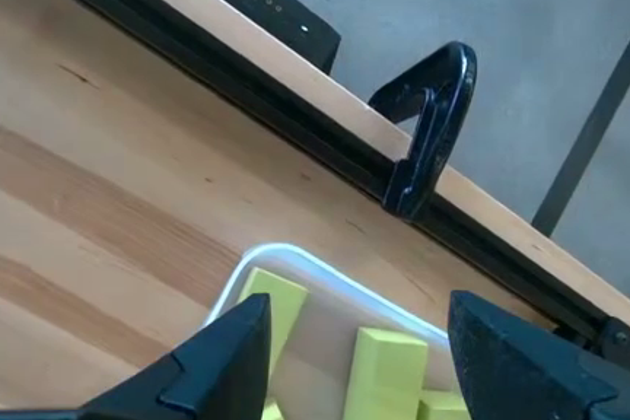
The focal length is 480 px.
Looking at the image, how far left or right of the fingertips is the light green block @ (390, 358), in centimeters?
2.7 centimeters to the right

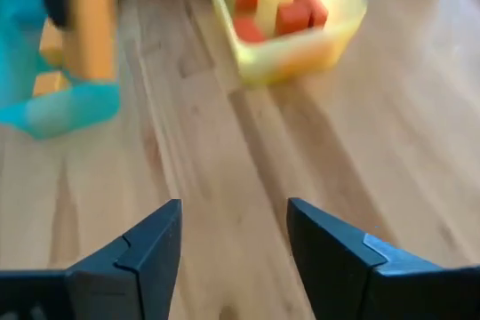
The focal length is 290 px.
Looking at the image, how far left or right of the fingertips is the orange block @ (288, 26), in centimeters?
7.8 centimeters to the right

